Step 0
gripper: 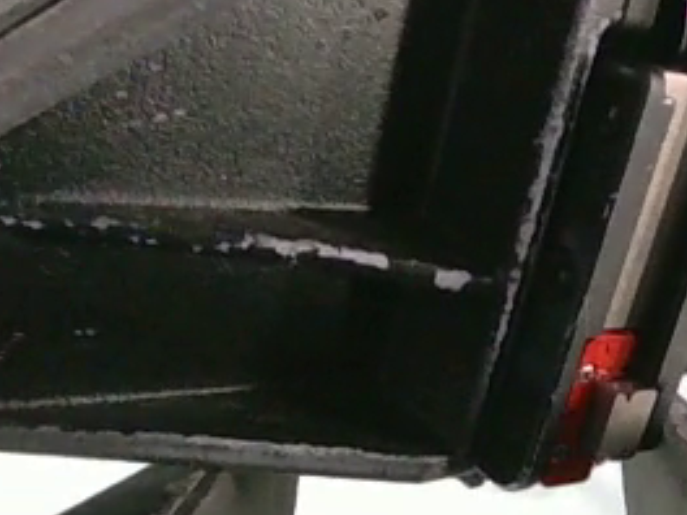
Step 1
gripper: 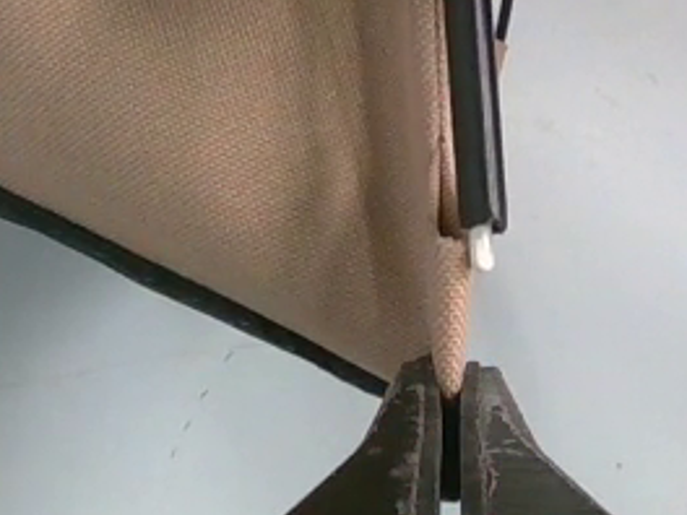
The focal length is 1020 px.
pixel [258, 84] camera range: 15.8 centimeters.
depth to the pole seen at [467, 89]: 12.3 centimeters.
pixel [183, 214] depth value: 16.0 centimeters.
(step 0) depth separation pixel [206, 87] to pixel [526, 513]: 40.8 centimeters.
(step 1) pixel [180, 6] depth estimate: 15.8 centimeters.
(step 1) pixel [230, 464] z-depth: 37.7 centimeters.
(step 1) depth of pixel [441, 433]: 12.0 centimeters.
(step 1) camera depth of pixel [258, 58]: 15.8 centimeters.
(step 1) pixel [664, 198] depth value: 50.1 centimeters.
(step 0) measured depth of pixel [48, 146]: 9.9 centimeters.
